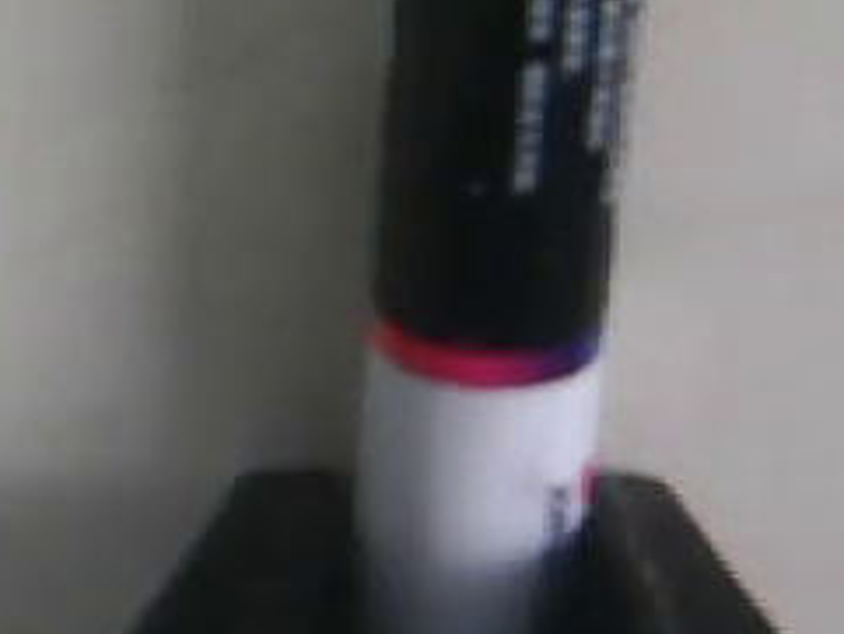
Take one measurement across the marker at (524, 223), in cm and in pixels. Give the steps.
Real size ≈ 1.4 cm
Edges: (378, 214), (612, 229)
Size in the image = √((612 - 378)² + (229 - 214)²) = 234 px
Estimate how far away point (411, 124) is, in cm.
9.7
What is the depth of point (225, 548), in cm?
10.2
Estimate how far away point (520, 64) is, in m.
0.093
